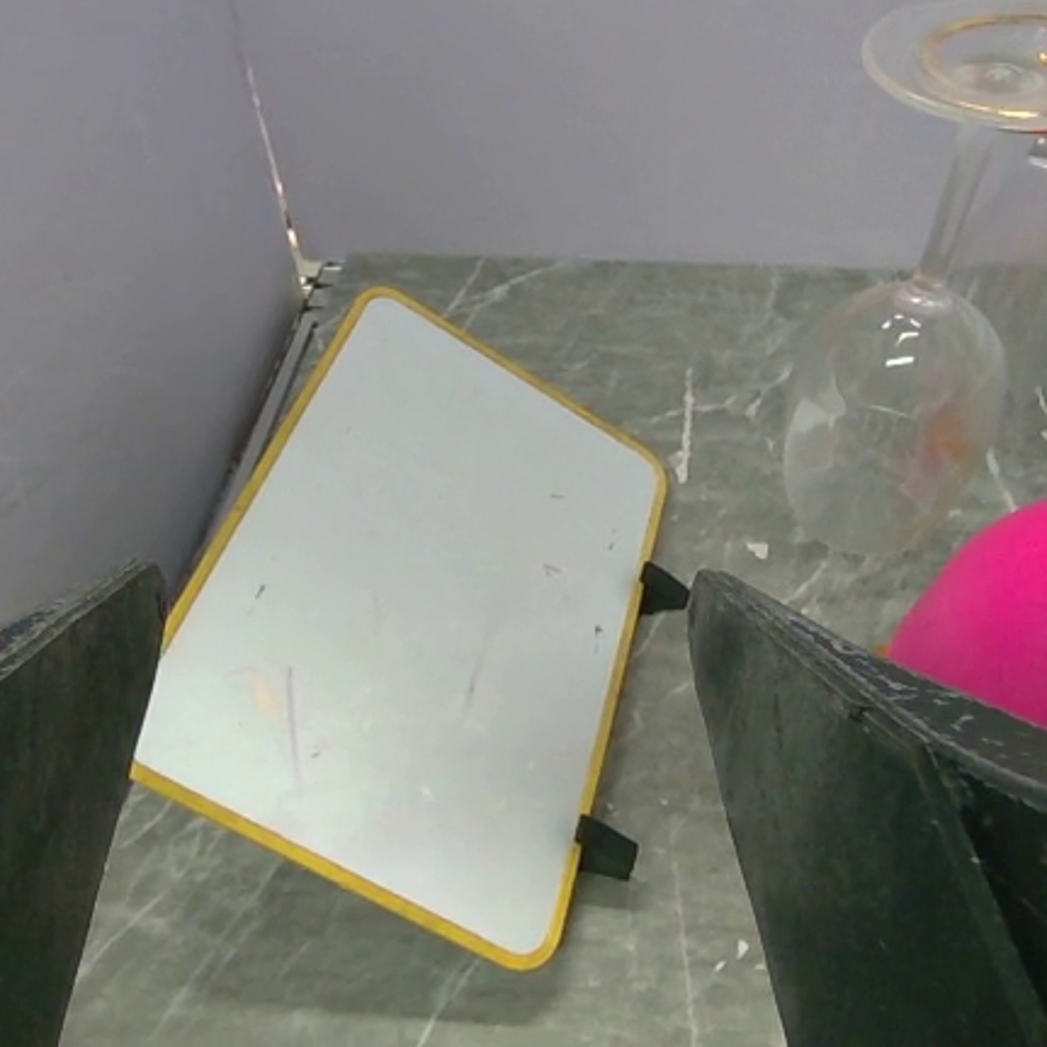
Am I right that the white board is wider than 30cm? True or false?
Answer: false
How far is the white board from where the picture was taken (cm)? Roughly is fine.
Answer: around 42cm
